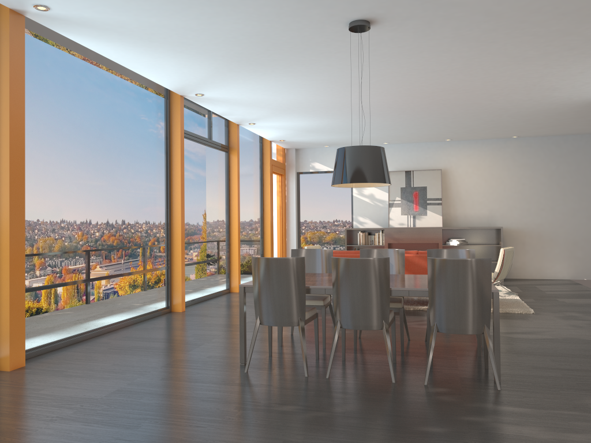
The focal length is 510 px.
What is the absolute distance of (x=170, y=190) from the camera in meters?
7.45

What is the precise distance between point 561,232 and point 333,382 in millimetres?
9106

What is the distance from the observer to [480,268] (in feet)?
12.6

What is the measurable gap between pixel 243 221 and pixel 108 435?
294 inches

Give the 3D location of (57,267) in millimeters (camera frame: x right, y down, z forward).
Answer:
(-2440, 516, 5246)

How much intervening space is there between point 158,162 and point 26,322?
301cm

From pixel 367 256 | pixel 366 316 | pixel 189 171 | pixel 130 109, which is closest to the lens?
pixel 366 316

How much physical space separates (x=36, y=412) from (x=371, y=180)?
314 cm

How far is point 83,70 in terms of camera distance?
224 inches

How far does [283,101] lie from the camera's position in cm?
790

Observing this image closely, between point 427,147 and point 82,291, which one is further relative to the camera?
point 427,147

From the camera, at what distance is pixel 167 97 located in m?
7.43

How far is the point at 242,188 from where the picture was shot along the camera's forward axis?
406 inches

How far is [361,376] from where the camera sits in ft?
13.5

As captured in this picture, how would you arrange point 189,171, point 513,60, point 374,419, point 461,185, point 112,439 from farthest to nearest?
point 461,185 → point 189,171 → point 513,60 → point 374,419 → point 112,439

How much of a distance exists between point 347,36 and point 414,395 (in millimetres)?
3489

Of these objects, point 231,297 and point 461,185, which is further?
point 461,185

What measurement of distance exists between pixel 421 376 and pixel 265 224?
762cm

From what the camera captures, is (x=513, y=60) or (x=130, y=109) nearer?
(x=513, y=60)

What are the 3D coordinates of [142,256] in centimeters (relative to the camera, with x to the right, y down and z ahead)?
(-202, 52, 678)

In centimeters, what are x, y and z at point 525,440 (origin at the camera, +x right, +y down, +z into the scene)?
(130, 126, 288)

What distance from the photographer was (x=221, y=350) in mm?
5041

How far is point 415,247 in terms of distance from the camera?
11.3m
